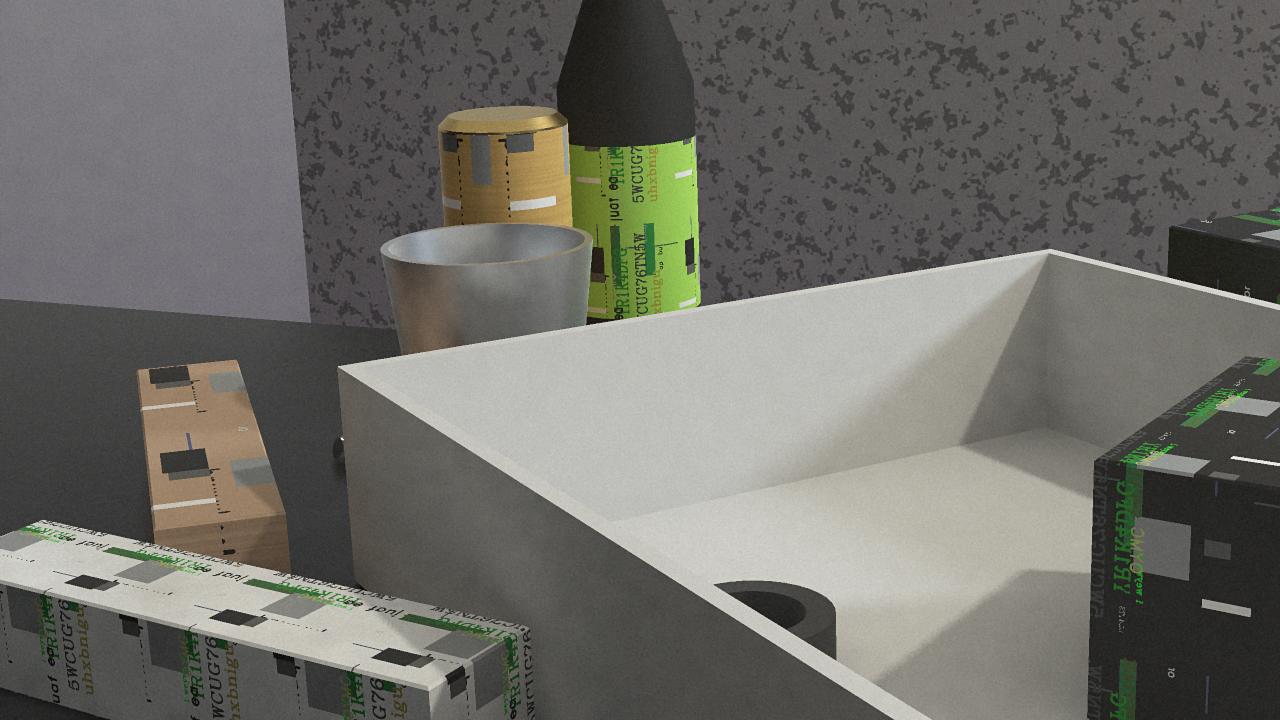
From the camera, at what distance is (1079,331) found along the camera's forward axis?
0.737 m

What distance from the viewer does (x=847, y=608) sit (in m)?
0.590

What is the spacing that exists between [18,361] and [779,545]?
0.472m

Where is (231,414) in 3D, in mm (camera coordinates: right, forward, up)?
(-153, 705, -20)

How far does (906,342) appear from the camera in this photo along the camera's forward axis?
2.366 feet

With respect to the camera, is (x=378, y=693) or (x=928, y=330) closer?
(x=378, y=693)

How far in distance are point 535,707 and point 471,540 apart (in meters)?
0.053

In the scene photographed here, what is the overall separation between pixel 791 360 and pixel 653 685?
0.270 metres

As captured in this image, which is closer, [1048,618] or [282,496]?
[1048,618]

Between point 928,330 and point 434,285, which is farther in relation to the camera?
point 928,330

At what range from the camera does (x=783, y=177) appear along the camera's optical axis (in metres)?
1.251

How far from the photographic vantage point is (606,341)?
65.8cm

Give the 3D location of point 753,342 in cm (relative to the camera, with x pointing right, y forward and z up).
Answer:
(4.1, 68.7, 0.6)

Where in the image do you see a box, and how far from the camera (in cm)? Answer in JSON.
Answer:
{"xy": [210, 466], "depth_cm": 64.4}

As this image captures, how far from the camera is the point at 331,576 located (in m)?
0.643

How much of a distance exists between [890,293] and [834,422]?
5.3cm

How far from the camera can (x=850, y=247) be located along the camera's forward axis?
1244 mm

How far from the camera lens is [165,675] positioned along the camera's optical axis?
521mm
